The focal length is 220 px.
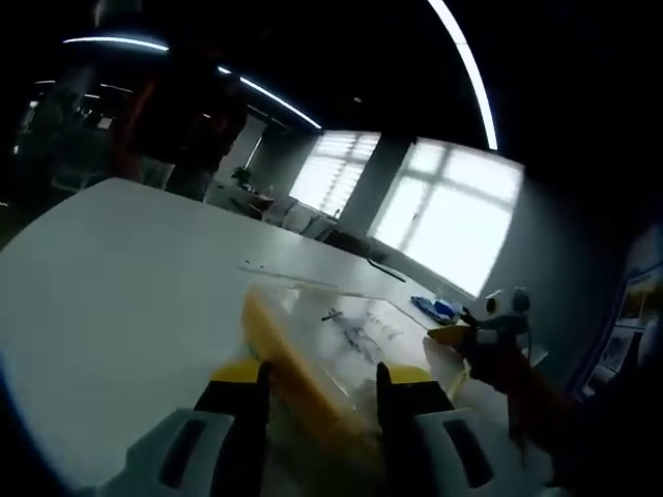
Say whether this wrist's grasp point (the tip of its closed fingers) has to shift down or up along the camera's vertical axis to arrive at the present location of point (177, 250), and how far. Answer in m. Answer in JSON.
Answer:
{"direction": "up", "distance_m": 0.073}

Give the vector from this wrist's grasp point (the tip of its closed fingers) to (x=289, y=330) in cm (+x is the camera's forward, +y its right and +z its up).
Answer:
(1.4, -2.3, 0.5)

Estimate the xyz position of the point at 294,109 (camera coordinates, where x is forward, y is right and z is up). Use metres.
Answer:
(3.744, -0.701, 3.205)

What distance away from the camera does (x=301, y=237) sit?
1.160 m

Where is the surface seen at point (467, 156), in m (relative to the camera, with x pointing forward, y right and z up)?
(2.246, 1.868, 1.410)

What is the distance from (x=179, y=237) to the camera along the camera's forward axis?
0.388 metres

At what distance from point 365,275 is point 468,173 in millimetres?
2398

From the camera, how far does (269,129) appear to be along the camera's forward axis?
568.6cm

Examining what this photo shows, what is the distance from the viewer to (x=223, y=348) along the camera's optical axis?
19.9cm

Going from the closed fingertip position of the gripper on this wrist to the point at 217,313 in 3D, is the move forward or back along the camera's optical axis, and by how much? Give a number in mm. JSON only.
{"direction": "forward", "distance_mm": 123}

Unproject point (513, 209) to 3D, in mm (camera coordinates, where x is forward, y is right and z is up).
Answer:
(1785, 2119, 602)

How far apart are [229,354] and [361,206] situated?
3366mm

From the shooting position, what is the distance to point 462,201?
7.449ft

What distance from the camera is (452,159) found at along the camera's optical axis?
2.412 m

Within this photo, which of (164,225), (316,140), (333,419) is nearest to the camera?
(333,419)

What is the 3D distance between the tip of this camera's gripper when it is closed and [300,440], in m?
0.095

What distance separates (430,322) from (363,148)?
145.82 inches

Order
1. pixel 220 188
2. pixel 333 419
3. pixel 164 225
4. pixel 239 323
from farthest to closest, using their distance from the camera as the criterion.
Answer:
pixel 220 188 > pixel 164 225 > pixel 239 323 > pixel 333 419

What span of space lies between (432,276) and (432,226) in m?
0.647

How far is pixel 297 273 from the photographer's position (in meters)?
0.561

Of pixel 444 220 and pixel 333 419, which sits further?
pixel 444 220

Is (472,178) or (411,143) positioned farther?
(411,143)

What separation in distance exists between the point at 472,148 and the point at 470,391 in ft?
10.136

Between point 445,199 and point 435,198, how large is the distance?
14.9 centimetres

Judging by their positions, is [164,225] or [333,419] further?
[164,225]

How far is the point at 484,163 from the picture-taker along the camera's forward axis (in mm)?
2074

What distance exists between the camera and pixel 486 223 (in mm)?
2026
